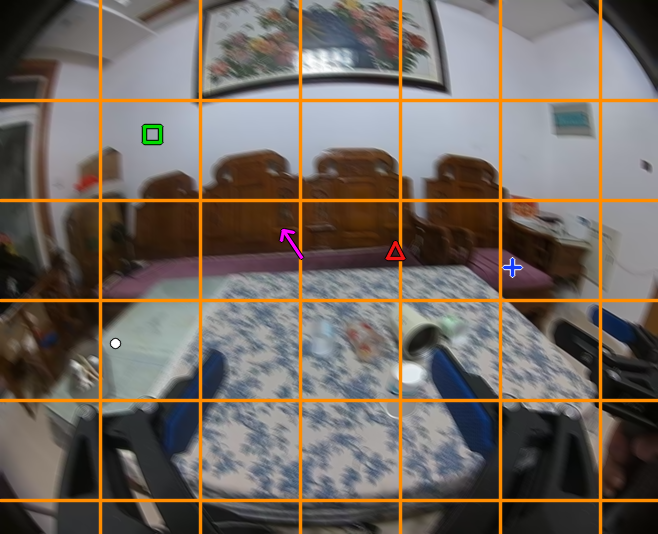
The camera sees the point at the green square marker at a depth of one hundred thirty-eight centimetres.
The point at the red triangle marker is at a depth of one hundred fifty centimetres.
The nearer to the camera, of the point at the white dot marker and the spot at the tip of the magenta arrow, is the point at the white dot marker.
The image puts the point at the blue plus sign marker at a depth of one hundred seventeen centimetres.
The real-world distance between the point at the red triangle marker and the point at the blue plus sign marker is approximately seventy-three centimetres.
